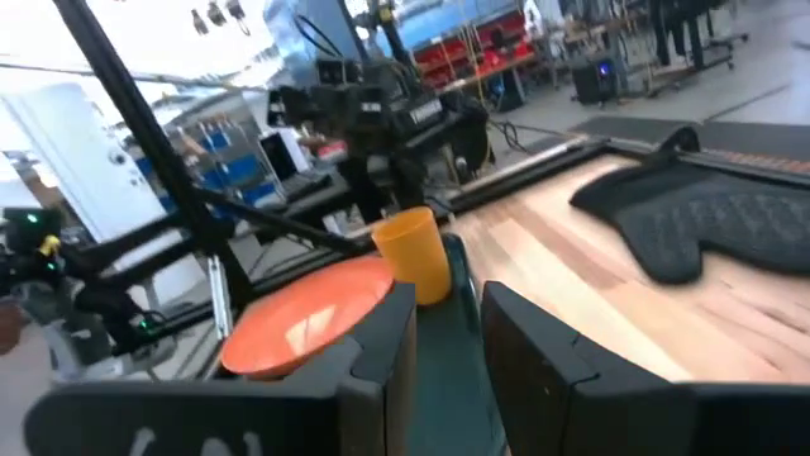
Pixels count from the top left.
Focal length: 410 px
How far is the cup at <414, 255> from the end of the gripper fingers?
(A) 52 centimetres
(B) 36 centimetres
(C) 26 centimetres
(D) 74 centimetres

(B) 36 centimetres

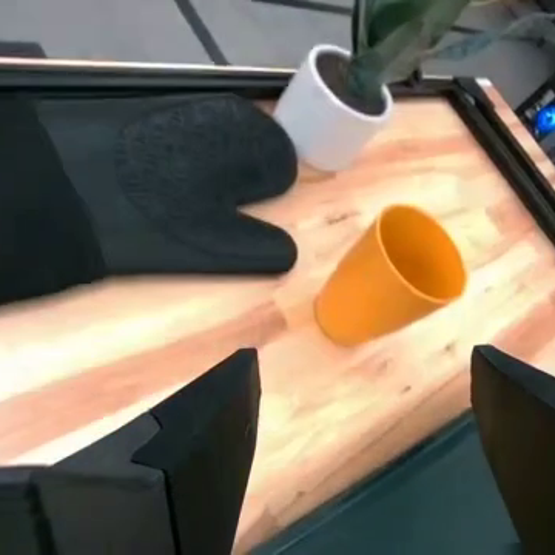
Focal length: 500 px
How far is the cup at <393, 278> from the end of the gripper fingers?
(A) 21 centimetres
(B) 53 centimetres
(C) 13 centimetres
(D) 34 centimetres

(A) 21 centimetres

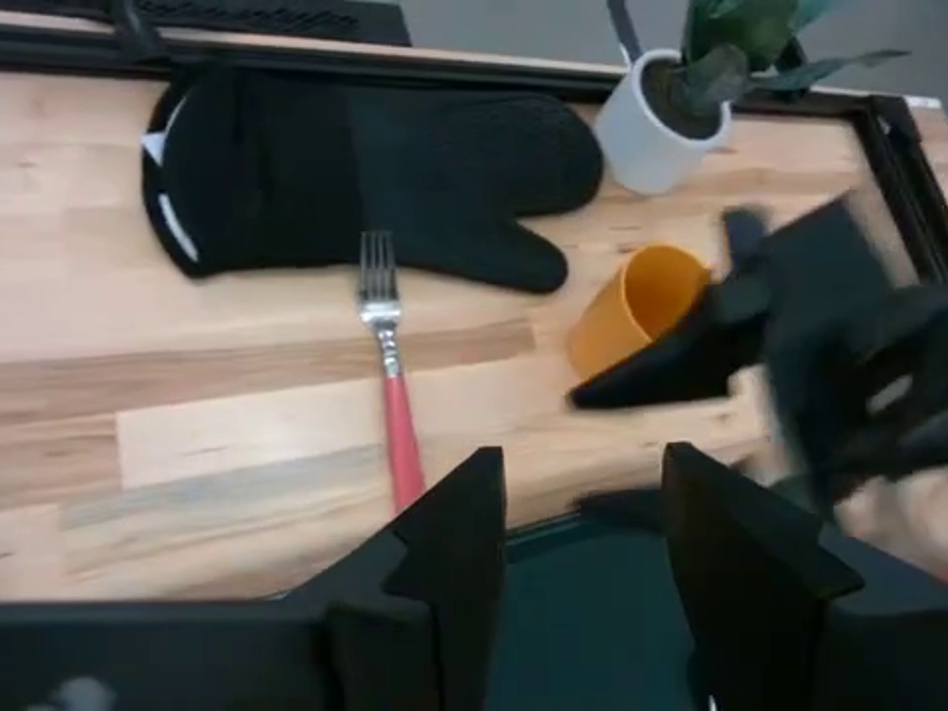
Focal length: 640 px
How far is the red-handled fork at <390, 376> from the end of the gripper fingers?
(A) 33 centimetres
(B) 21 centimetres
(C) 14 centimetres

(A) 33 centimetres

